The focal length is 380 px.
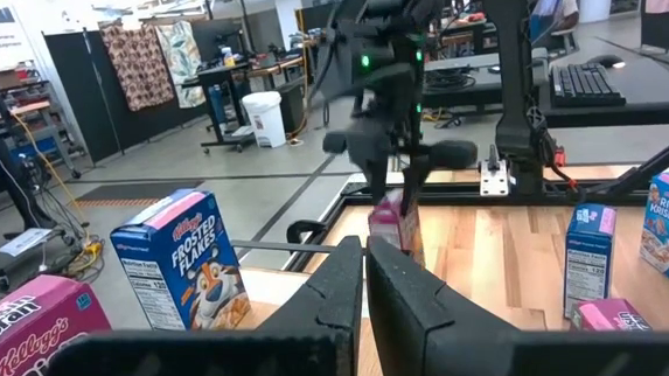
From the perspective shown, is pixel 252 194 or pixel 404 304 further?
pixel 252 194

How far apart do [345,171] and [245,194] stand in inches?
35.29

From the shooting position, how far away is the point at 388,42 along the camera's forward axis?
40.2 cm

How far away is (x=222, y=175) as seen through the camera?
385.7 centimetres

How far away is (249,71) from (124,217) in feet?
7.531

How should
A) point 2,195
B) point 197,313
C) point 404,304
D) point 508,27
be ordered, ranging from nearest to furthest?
point 404,304 → point 197,313 → point 508,27 → point 2,195

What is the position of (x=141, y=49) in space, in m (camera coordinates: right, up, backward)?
(-2.632, 1.890, -5.082)

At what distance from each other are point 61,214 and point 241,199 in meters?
1.585

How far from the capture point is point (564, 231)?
0.621 m

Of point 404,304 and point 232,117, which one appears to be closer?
point 404,304

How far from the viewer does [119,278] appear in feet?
7.803

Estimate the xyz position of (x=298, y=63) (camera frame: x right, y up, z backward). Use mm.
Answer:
(-504, 1729, -5237)

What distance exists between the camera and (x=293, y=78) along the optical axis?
5414 mm

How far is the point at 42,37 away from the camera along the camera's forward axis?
4.196 m

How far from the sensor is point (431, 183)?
2.748 ft

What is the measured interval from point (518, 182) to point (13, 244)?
333.9 centimetres

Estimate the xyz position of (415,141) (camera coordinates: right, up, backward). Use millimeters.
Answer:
(93, 54, -441)

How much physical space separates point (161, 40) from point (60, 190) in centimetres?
257.7

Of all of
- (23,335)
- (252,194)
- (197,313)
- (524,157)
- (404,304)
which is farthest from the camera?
(252,194)

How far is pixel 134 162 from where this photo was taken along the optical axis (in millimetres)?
4834

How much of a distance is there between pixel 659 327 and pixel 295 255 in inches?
19.62

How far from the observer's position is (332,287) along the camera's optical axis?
0.072m

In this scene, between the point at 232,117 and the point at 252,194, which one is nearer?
the point at 252,194
